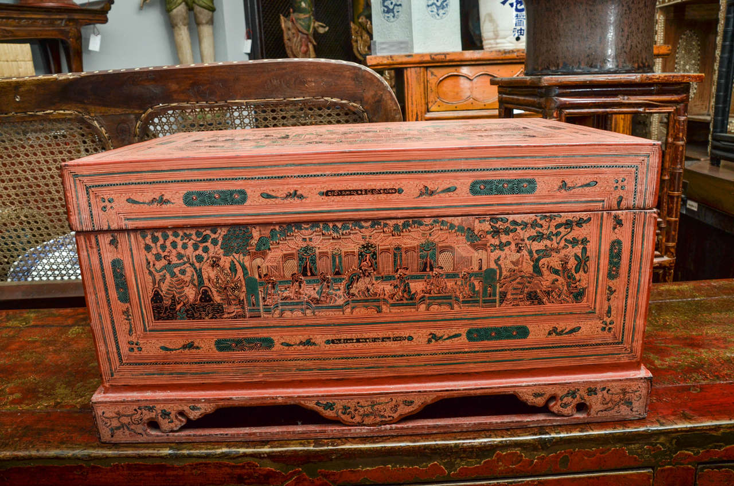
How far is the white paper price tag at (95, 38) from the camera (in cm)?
345.9
